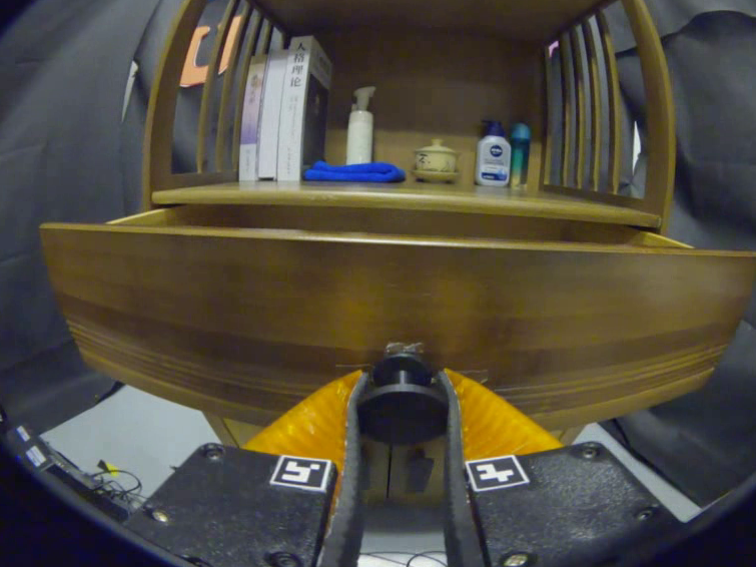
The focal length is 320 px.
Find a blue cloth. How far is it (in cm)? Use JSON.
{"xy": [374, 172], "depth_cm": 45.0}
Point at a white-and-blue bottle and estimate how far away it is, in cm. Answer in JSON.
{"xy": [495, 147], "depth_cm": 53.5}
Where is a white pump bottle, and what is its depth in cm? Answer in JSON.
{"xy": [361, 117], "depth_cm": 51.9}
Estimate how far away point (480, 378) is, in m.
0.15
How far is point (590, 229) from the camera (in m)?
0.30
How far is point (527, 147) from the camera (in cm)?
55.2
